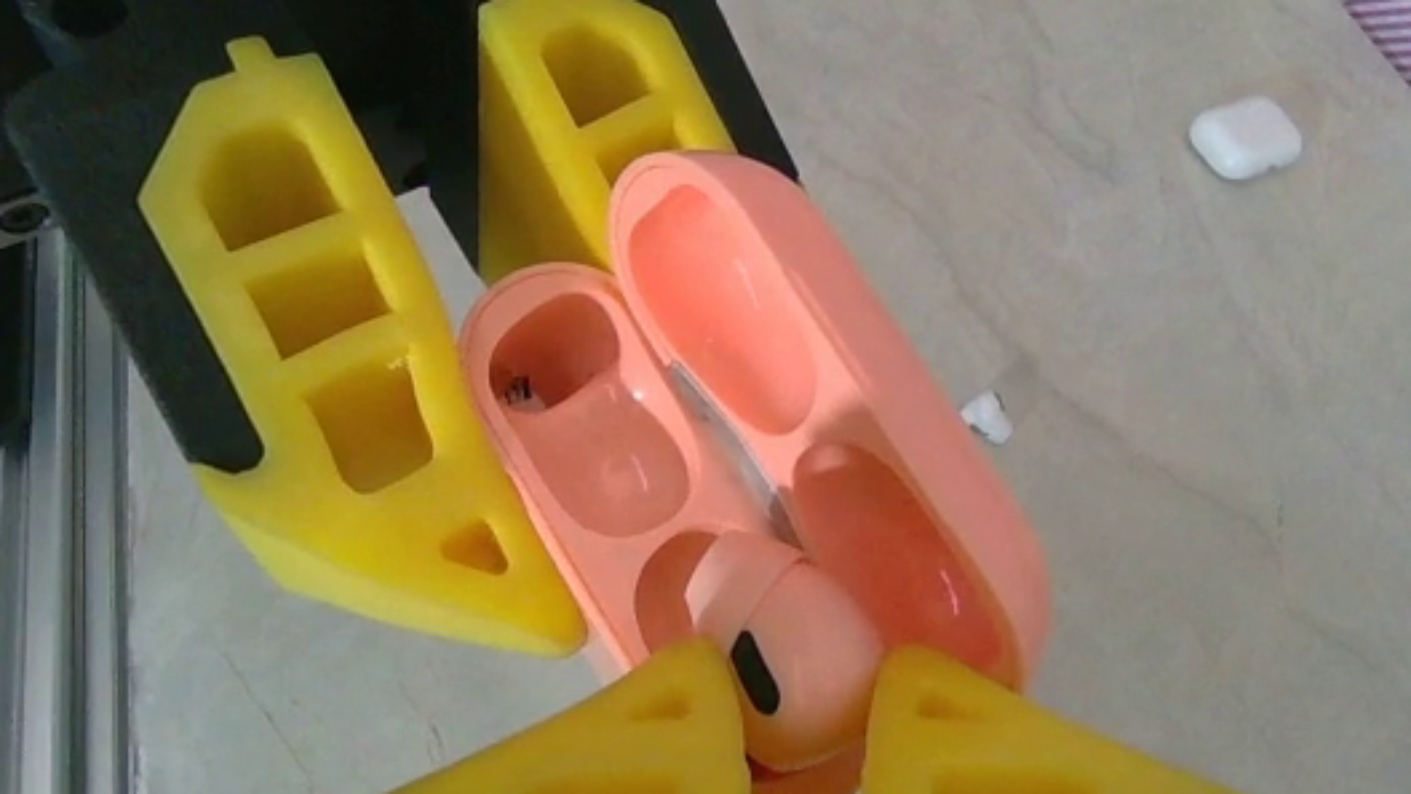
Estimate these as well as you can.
- camera depth of the salmon-pink earbud (millimeters): 88
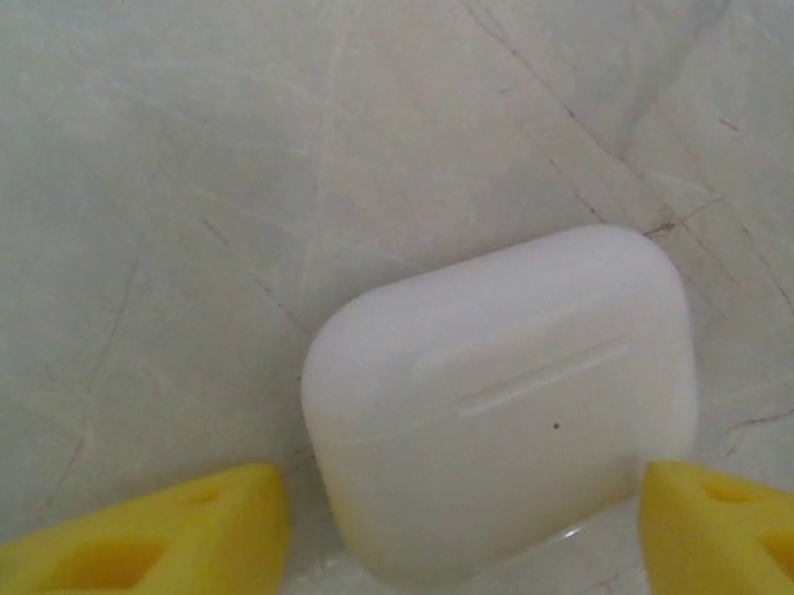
- camera depth of the white rounded plastic charging case (millimeters): 84
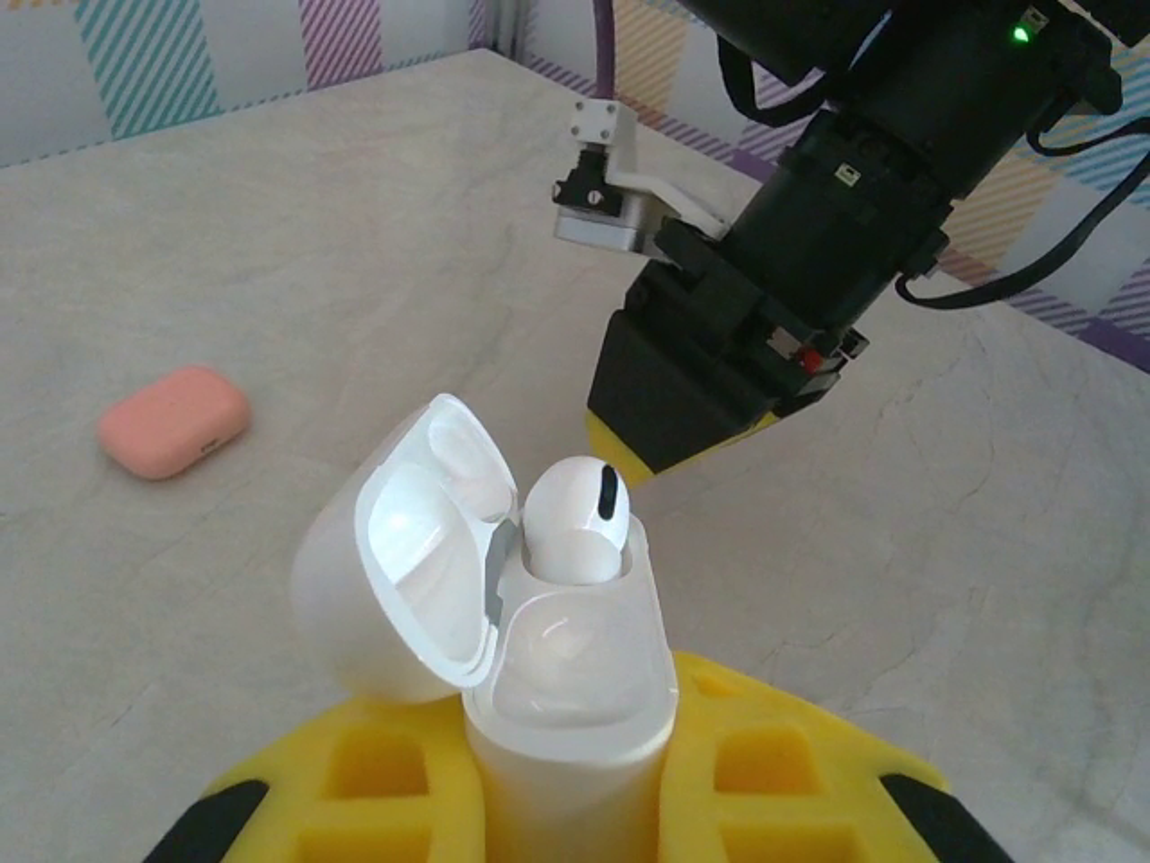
- camera depth of the white earbud (millimeters): 94
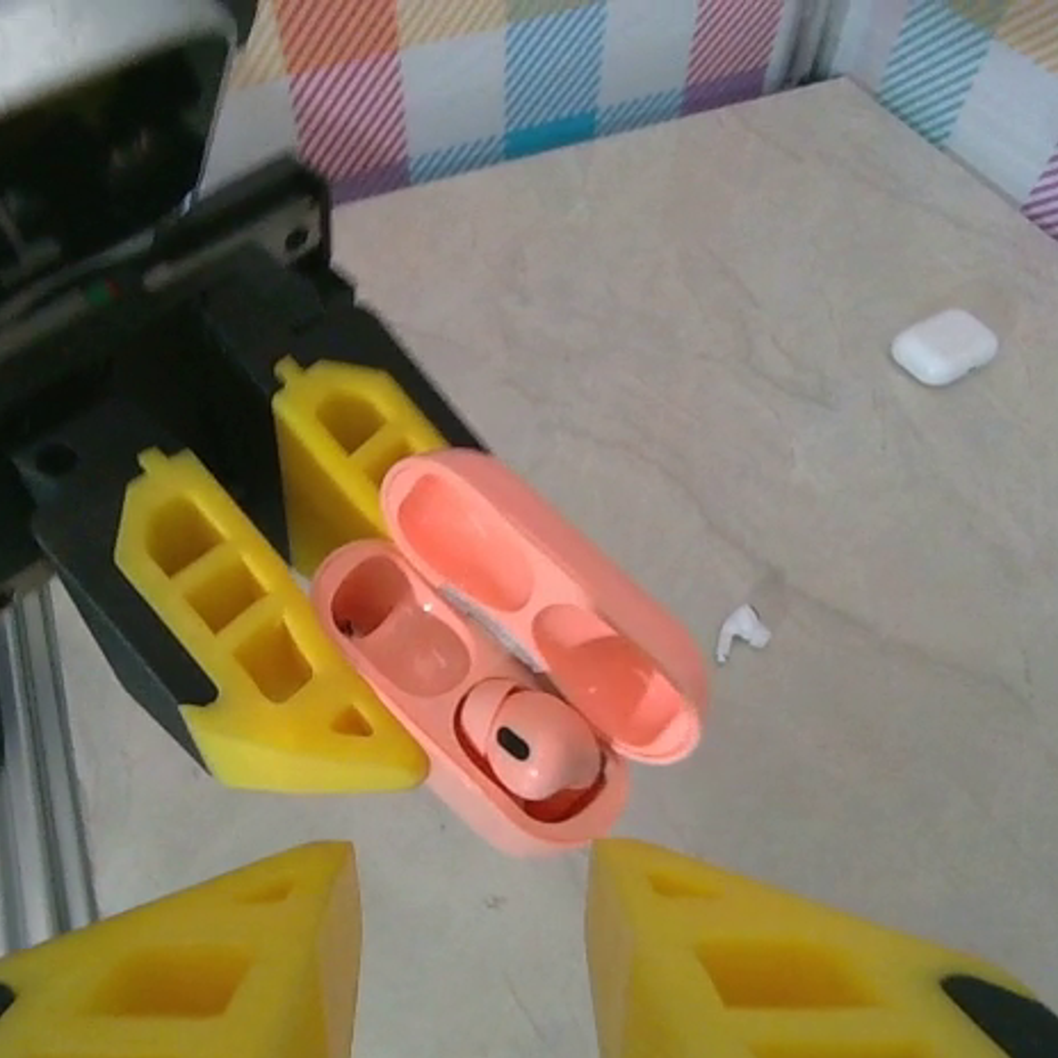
- camera depth of the pink earbud (millimeters): 127
